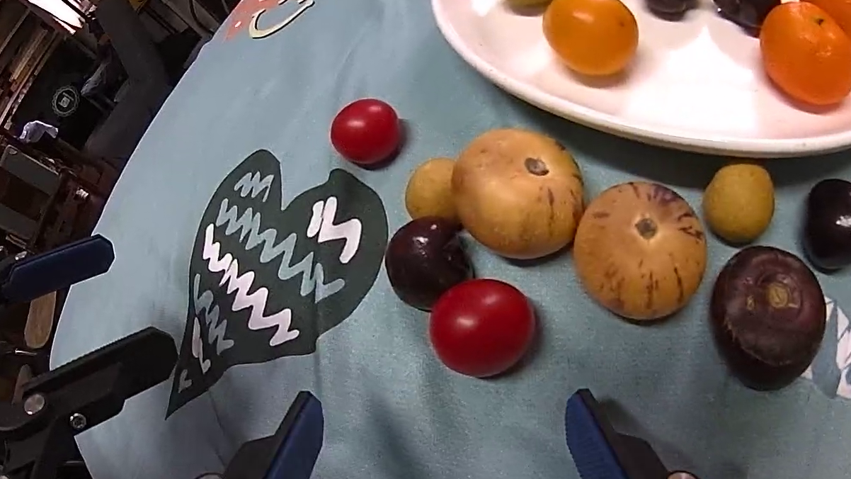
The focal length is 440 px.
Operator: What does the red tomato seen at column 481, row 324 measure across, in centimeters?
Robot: roughly 3.2 centimeters
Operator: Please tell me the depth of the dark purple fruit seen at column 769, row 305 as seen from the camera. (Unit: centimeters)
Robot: It's about 10.1 centimeters away.
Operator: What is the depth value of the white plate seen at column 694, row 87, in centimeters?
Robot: The depth is 14.4 centimeters.
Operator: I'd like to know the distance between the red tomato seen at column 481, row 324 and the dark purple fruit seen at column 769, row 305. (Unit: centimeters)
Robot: 8.7 centimeters or so.
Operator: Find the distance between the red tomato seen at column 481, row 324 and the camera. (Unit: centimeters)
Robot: The red tomato seen at column 481, row 324 sits about 12.6 centimeters away.
